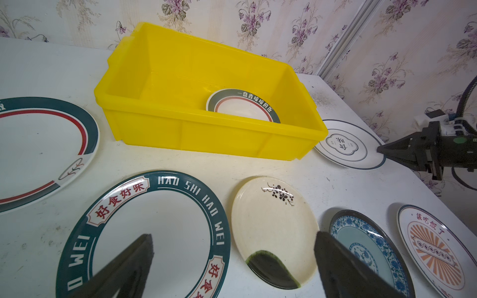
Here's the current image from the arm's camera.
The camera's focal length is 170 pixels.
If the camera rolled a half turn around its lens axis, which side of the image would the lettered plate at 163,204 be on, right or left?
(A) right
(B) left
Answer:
A
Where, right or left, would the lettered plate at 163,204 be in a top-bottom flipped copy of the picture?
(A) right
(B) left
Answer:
B
